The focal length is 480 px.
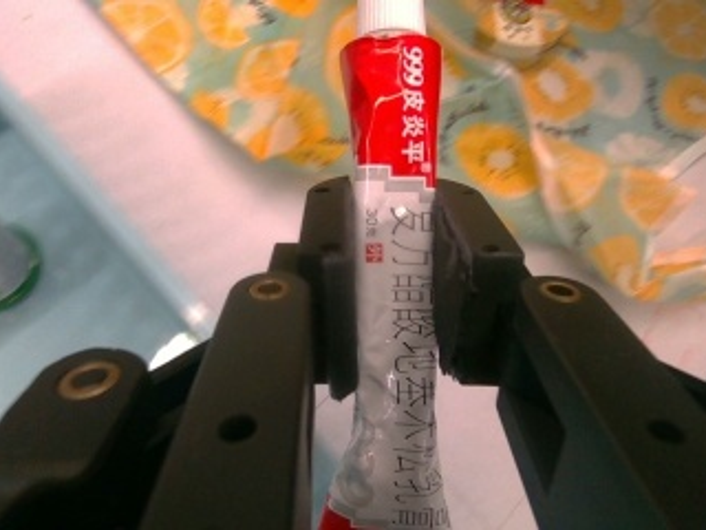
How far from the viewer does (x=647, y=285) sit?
219 millimetres

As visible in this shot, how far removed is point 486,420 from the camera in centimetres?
21.7

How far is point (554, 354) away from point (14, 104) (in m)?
0.26

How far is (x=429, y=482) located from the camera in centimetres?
9.8

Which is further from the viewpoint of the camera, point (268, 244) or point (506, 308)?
point (268, 244)

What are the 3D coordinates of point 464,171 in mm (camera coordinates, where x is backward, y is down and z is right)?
(-226, -45, 53)

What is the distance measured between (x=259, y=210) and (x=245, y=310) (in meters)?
0.16

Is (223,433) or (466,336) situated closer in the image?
(223,433)

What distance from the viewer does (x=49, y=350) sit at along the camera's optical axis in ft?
0.64

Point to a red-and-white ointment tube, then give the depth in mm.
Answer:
(393, 221), 99 mm

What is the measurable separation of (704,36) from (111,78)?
1.163 ft

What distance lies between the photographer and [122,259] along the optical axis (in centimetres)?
21.0

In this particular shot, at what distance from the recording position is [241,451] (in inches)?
1.98

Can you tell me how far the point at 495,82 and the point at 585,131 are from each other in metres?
0.07

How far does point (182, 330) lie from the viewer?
8.11 inches

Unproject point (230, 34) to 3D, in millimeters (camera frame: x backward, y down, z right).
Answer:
(-248, -120, -64)

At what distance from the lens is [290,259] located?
0.09 meters

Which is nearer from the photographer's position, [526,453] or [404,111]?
[526,453]
